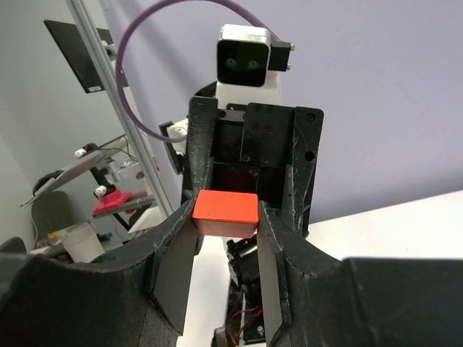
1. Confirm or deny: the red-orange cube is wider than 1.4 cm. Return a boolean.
true
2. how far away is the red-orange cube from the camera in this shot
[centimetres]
about 12.6 cm
